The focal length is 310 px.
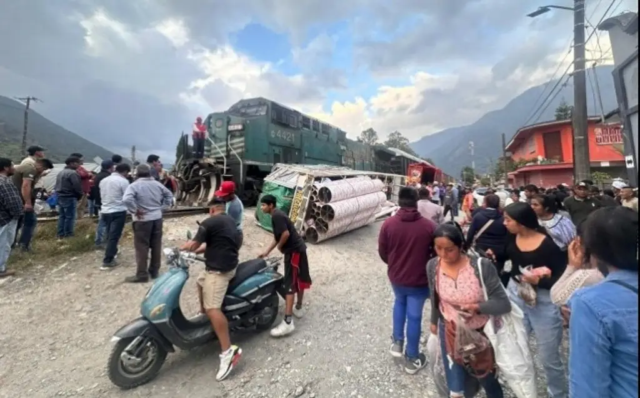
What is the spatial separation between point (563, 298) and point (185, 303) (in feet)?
12.8

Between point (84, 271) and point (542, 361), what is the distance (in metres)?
5.77

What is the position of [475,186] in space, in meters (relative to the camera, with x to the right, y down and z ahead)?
(13.66, -1.07, 26.84)

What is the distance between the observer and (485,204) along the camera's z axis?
371 centimetres

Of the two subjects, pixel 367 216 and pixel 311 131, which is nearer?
pixel 367 216

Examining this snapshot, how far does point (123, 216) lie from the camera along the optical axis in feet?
15.8

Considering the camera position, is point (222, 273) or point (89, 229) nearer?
point (222, 273)

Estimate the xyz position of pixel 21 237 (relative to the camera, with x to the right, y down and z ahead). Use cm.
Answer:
(-510, 66, 523)

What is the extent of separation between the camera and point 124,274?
183 inches

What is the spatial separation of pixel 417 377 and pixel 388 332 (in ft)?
2.52

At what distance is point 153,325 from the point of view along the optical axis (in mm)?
2623

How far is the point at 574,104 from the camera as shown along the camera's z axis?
7789mm

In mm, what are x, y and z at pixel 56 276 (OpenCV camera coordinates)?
(-3918, 1157, 4559)

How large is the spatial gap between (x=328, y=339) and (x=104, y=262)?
3.82 metres

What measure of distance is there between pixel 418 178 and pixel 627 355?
58.5 feet

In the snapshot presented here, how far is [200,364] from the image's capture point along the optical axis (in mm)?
2932

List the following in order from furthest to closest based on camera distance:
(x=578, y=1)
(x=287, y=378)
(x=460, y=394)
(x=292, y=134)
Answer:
1. (x=292, y=134)
2. (x=578, y=1)
3. (x=287, y=378)
4. (x=460, y=394)

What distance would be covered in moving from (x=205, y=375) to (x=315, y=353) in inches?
40.9

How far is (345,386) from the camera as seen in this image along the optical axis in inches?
103

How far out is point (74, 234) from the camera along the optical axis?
19.3ft

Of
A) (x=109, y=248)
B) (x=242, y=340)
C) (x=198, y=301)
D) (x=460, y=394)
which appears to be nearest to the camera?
(x=460, y=394)

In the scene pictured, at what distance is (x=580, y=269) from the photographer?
1.69 metres

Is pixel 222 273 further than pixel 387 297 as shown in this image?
No
